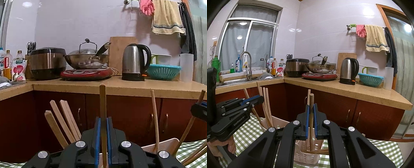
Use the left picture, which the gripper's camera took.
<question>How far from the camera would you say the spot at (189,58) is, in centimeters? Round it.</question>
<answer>around 71 centimeters</answer>
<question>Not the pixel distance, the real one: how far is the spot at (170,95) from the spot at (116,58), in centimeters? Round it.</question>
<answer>around 65 centimeters</answer>
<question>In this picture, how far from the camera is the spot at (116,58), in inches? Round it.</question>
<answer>around 41 inches</answer>
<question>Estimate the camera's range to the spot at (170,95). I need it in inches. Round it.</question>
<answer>around 19 inches</answer>
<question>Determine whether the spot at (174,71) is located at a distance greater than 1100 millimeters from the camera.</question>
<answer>no</answer>
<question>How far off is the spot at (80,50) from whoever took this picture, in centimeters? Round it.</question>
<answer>around 71 centimeters</answer>
